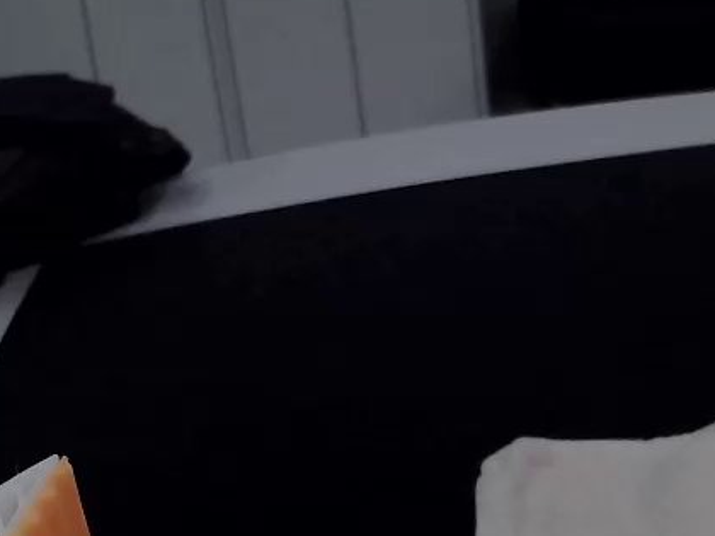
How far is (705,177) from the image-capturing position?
31.38 inches

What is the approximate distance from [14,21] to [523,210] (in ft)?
9.294

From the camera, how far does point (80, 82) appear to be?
1.005 meters

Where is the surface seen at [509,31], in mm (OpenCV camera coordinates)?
(613, -988, 3739)

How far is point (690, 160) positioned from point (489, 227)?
0.791ft

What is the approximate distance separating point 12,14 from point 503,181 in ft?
9.055

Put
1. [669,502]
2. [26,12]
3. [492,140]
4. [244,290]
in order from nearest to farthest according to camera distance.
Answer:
[669,502] → [244,290] → [492,140] → [26,12]

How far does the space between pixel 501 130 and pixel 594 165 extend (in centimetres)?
18.0

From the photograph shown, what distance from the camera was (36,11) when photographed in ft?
10.065

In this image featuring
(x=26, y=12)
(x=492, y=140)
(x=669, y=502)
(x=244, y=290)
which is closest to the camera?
(x=669, y=502)

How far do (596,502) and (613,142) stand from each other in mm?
596

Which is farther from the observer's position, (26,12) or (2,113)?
(26,12)

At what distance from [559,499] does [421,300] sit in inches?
9.53

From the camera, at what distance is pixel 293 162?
103.5cm

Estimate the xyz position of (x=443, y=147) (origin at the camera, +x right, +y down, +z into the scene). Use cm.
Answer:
(9.0, -12.9, 99.0)

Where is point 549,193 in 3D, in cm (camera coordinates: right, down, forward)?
(16.7, -6.7, 81.1)

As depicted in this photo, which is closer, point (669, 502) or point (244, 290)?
point (669, 502)

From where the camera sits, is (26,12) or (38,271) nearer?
(38,271)

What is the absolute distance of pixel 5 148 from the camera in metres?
0.844

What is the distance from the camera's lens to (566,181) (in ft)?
2.726

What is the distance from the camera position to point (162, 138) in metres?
0.983

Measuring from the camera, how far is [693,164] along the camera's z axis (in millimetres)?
840

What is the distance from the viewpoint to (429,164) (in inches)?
37.23
